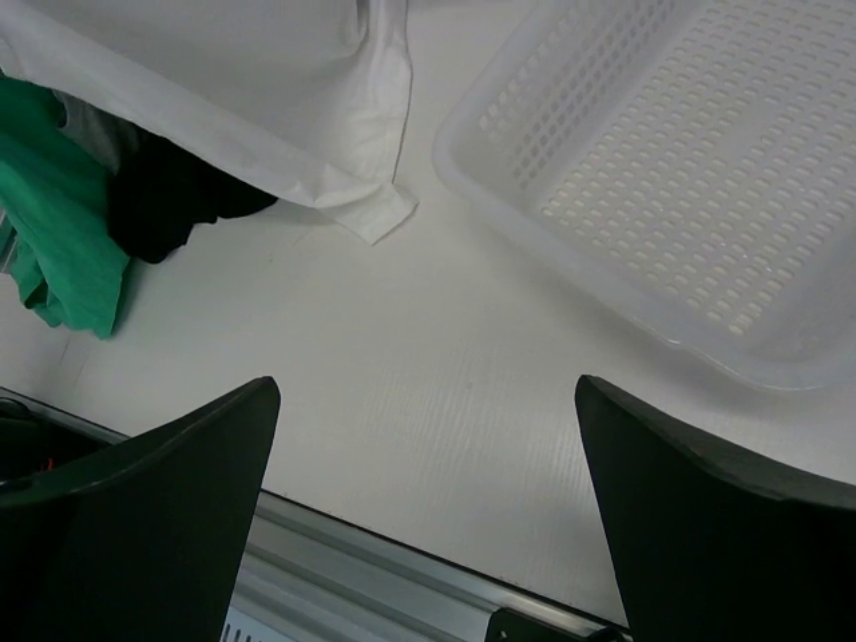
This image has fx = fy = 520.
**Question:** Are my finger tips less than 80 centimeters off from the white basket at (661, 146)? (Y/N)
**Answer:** Y

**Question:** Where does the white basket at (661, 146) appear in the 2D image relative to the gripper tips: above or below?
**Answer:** above

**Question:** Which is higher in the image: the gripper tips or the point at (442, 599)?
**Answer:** the gripper tips

